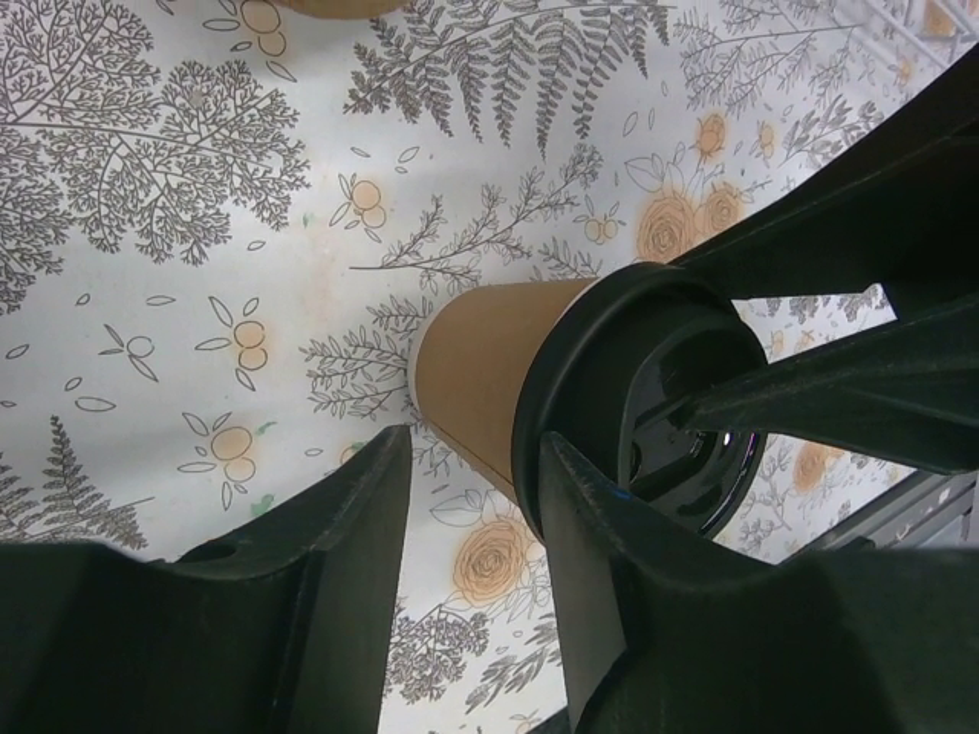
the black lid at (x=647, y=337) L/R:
Right.
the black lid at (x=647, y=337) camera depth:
0.140 m.
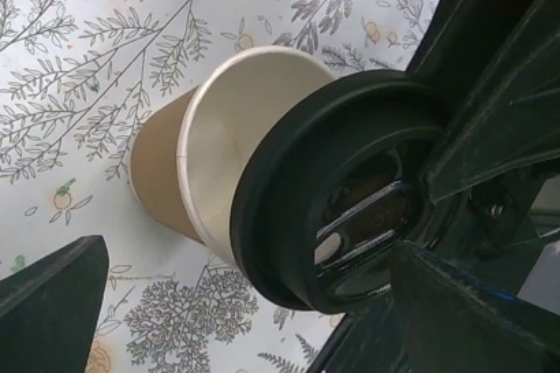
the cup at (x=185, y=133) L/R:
Left.
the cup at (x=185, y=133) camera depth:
0.187 m.
